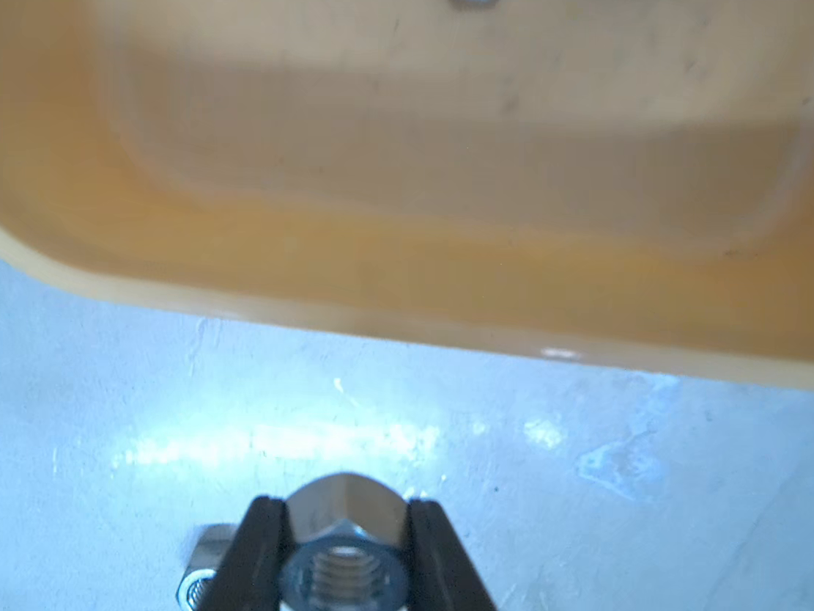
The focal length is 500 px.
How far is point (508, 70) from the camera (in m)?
0.153
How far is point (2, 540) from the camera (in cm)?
19.2
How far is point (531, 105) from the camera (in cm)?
15.4
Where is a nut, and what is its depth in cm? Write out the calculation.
Location: (342, 573)
Edges: (294, 550), (404, 550)
Span in the image = 404 - 294 = 110 px
Physical span ≈ 1.8 cm
Distance = focal length * physical span / span in the image = 500 * 1.8 / 110 = 8.2 cm
